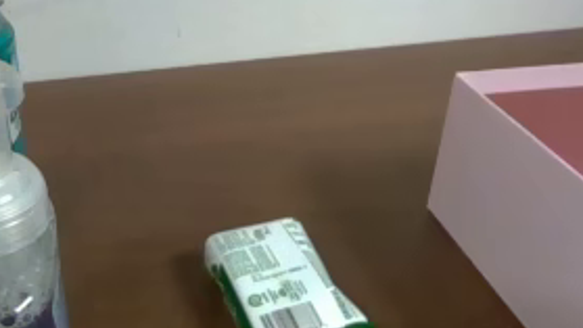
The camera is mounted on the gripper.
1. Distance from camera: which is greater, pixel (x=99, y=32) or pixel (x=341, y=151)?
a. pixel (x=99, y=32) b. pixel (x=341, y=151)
a
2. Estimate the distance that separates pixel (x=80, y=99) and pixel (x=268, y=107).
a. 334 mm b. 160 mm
b
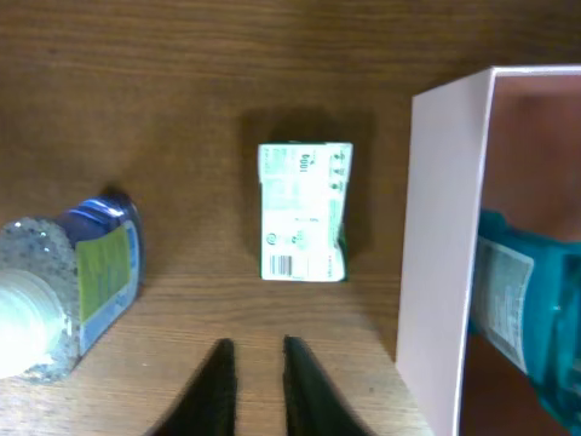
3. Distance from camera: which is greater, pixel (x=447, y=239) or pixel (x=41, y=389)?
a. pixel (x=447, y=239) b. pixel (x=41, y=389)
b
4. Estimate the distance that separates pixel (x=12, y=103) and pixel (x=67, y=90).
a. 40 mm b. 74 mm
a
